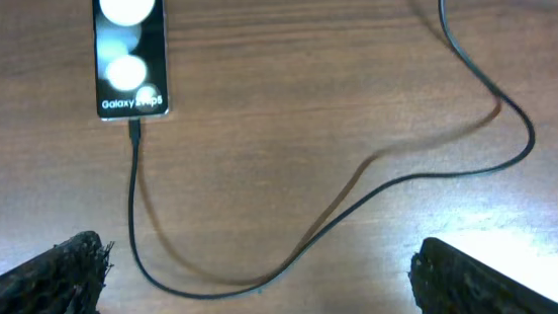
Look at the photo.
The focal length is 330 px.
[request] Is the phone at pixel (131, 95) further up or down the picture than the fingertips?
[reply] up
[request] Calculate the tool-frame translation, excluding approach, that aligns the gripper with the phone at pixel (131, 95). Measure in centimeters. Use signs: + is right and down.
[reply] -13, 3
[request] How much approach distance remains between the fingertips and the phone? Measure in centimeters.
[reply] 23
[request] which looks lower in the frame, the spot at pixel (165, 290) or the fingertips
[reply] the spot at pixel (165, 290)
